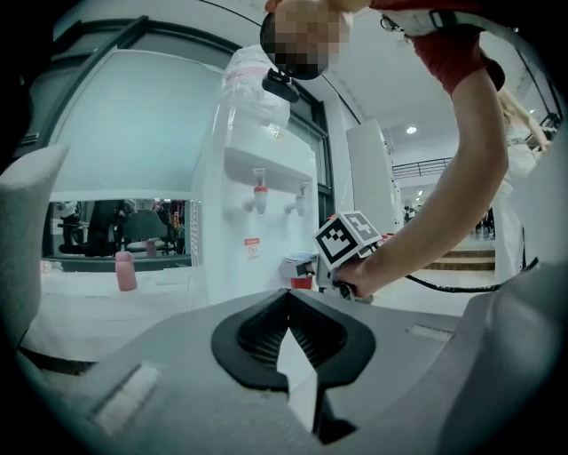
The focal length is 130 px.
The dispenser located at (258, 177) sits 21.6 cm from the camera.
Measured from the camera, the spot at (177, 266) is 59.3 cm away.
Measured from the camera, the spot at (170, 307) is 31.8 cm away.
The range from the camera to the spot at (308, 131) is 151.3 cm.
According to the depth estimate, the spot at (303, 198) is 29.7 cm from the camera.
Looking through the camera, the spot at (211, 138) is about 17.4 cm away.
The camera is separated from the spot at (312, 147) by 156.5 cm.
